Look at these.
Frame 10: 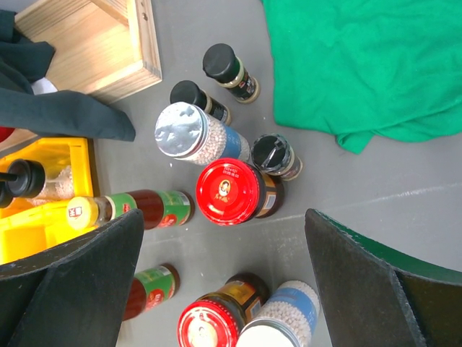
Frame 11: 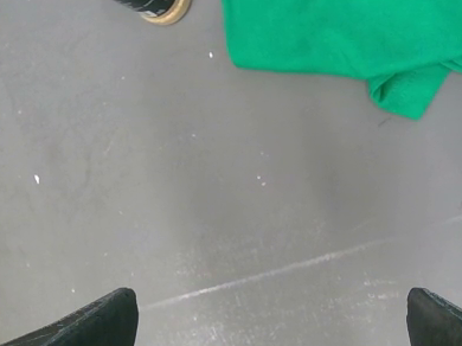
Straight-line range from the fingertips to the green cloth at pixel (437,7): 7 inches.
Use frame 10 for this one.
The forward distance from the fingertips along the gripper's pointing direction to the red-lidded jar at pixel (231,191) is 3 inches.
